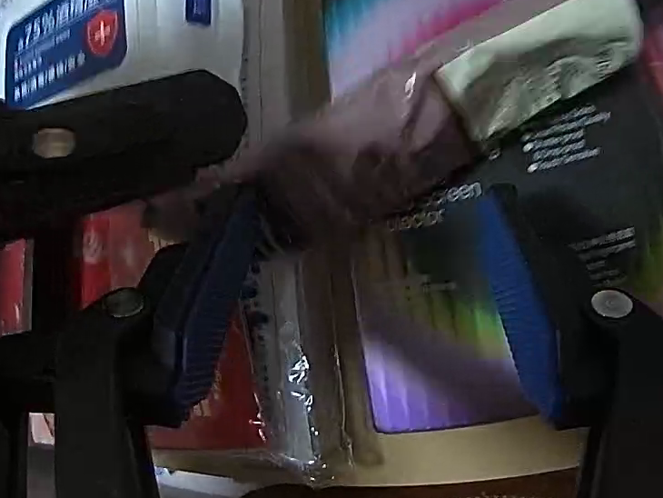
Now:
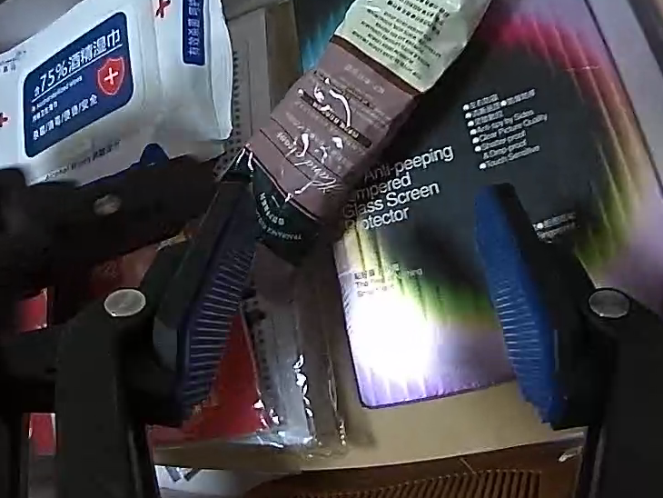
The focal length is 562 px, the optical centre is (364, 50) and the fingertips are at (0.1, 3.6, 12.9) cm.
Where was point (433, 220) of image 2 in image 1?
[470, 227]
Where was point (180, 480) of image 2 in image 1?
[173, 475]
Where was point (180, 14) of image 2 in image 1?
out of view
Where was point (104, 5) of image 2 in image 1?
out of view
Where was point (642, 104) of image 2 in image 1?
out of view
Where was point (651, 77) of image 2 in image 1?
out of view
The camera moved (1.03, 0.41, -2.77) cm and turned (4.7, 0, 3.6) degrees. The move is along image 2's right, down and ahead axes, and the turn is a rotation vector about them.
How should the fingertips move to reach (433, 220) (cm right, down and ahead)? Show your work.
Match in image 1: (470, 227)
Lens distortion: small
Corrected for the turn = (470, 227) rotated by (-4.7, 0, -3.6) degrees = (486, 272)
Shift in x = 486 - 433 = 53 px
Pixels from centre = 486 - 364 = 122 px
Depth = (focal length * move right - pixels from centre * move ahead) / shift = (562 * 1.03 - 122 * (-2.77)) / 53 = (578.86 - (-337.94)) / 53 = 916.8 / 53 = 17.3 cm
Right of the camera: about 2.2 cm
Down from the camera: about 5.5 cm
Offset = (right, down, depth) - fingertips = (2.2, 5.5, 17.3) - (0.1, 3.6, 12.9) = (2.1, 1.9, 4.4) cm
Would the fingertips close on that exact spot? no
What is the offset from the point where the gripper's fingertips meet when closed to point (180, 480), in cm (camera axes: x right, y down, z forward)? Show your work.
Match in image 1: (173, 475)
Lens distortion: large, but it has little effect on this depth
Corrected for the turn = (173, 475) rotated by (-4.7, 0, -3.6) degrees = (190, 565)
Shift in y = 565 - 480 = 85 px
Pixels from centre = 565 - 50 = 515 px
Depth = (focal length * move down - pixels from centre * move ahead) / shift = (562 * 0.41 - 515 * (-2.77)) / 85 = (230.42 - (-1426.55)) / 85 = 1656.97 / 85 = 19.5 cm
Right of the camera: about -8.6 cm
Down from the camera: about 20.1 cm
Offset = (right, down, depth) - fingertips = (-8.6, 20.1, 19.5) - (0.1, 3.6, 12.9) = (-8.7, 16.5, 6.6) cm
Would the fingertips close on that exact spot? no
